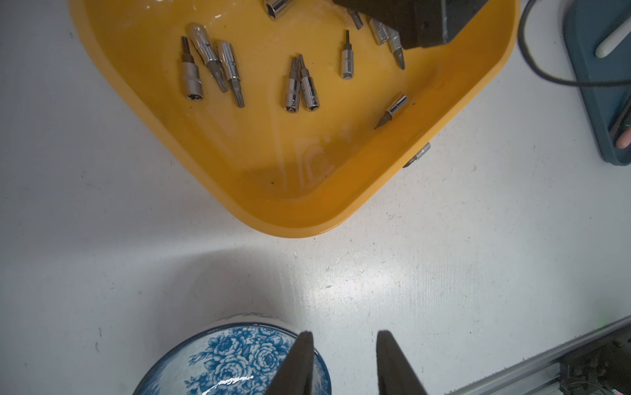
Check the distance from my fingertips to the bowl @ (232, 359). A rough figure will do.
5 in
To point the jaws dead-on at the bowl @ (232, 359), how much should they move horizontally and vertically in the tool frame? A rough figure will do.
left by 3 in / down by 3 in
